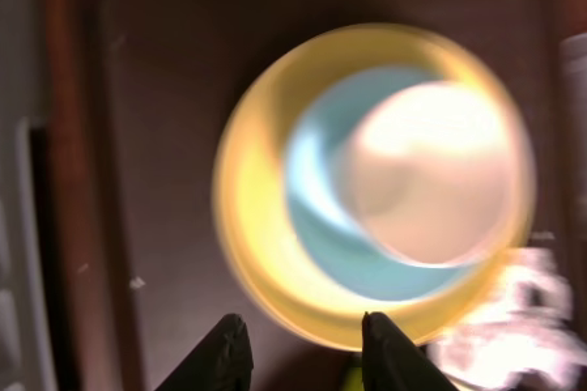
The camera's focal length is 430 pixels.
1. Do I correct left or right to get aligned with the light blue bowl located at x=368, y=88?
Right.
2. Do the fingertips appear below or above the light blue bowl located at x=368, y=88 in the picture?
Below.
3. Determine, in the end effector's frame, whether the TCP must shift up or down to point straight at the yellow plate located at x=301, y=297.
Down.
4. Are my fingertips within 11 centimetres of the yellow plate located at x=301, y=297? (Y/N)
N.
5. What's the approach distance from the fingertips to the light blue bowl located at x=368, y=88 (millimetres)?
161 millimetres.
